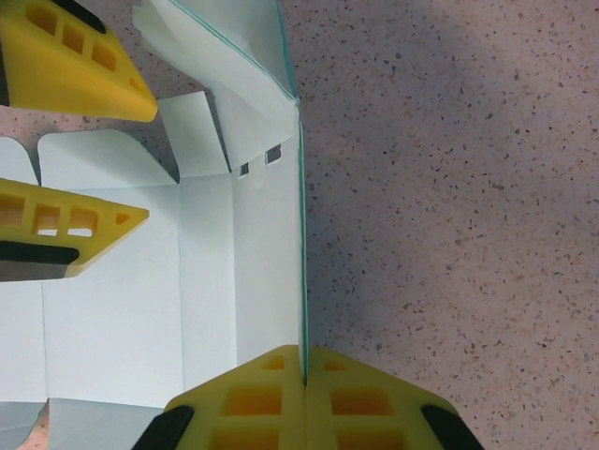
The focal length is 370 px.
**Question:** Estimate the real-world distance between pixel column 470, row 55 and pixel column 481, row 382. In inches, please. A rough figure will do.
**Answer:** 8 in

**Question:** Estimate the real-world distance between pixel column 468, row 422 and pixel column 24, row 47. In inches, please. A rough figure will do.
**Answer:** 12 in

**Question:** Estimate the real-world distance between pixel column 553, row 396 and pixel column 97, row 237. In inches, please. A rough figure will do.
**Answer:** 11 in

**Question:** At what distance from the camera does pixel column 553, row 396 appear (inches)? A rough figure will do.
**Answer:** 9 in

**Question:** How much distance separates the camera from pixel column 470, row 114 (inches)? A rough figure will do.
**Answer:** 9 in

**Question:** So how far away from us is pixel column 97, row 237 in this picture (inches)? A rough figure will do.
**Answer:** 5 in

